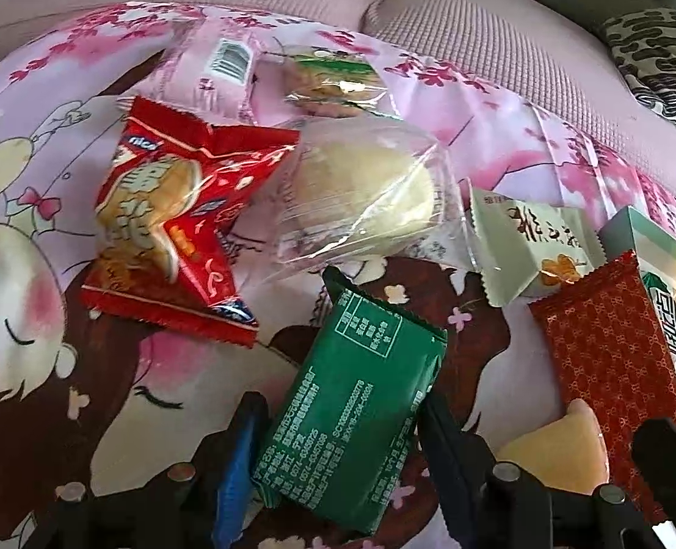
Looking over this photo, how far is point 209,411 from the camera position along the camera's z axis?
0.115 metres

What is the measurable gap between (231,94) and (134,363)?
4.57 inches

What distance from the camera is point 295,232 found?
0.122 metres

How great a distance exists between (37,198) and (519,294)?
8.91 inches

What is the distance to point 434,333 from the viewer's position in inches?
4.54

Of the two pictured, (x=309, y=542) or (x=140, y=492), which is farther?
(x=309, y=542)

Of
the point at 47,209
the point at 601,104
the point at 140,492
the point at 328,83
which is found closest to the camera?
the point at 140,492

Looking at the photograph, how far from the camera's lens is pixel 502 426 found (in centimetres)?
13.1

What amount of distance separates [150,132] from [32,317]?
0.283ft

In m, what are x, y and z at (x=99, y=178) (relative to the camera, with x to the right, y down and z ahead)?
(-0.106, -0.045, 0.140)

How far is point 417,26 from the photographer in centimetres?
32.8

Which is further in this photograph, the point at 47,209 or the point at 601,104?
the point at 601,104

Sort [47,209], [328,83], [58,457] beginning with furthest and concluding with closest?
[328,83] → [47,209] → [58,457]

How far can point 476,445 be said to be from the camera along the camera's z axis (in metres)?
0.084

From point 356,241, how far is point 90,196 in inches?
4.58

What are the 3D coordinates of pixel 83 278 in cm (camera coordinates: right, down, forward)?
(-10.0, -0.1, 12.4)

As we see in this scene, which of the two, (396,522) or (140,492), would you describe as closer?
(140,492)

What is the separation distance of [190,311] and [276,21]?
0.834 ft

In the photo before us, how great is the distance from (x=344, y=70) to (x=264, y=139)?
100 mm

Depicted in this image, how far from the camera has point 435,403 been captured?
0.104 metres

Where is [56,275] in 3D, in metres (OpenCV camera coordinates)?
(-0.113, -0.002, 0.120)

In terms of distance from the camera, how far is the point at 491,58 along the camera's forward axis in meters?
0.307

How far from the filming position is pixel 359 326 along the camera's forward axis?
0.114m
